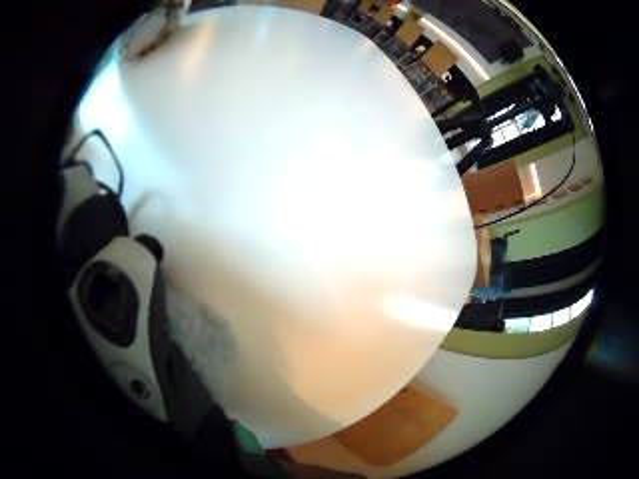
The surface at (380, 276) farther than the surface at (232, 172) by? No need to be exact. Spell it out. three centimetres
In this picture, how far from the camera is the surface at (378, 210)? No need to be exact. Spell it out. eleven centimetres
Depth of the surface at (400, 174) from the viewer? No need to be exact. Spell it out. twelve centimetres
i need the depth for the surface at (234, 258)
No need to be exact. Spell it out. six centimetres
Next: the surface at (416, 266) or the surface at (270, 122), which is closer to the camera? the surface at (270, 122)
